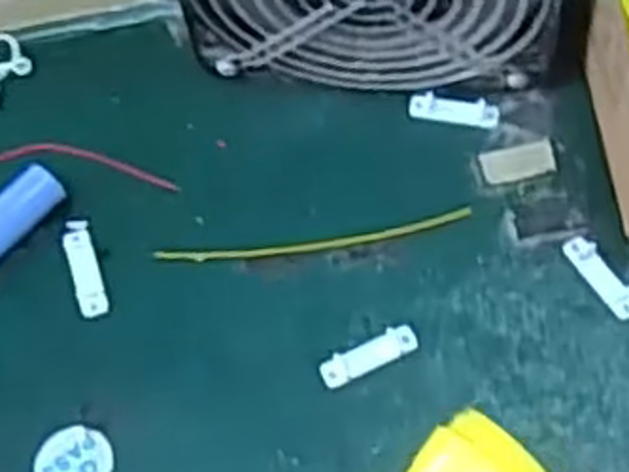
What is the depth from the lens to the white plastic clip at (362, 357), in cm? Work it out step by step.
Opposite edges: (321, 379), (415, 334)
Real size parallel to the image plane: about 4.0 cm
Apparent size = sqrt((415 - 321)^2 + (379 - 334)^2) = 104 px
Focal length: about 1180 px
Distance from the camera = focal length * real size / apparent size = 1180 * 4.0 / 104 = 45.4 cm
